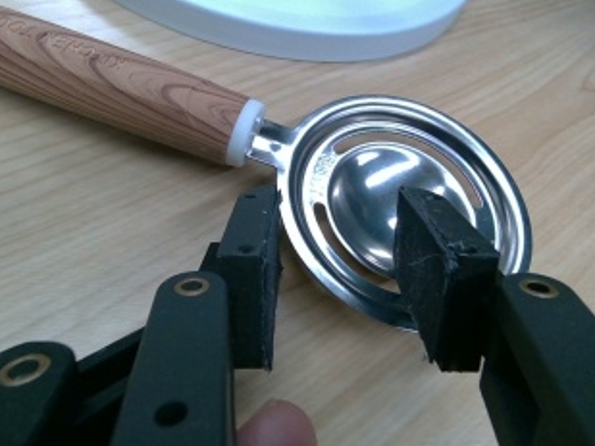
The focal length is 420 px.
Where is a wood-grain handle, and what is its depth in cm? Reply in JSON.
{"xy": [72, 81], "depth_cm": 10.5}
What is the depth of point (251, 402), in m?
0.093
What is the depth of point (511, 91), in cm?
17.4
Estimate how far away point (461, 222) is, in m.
0.079
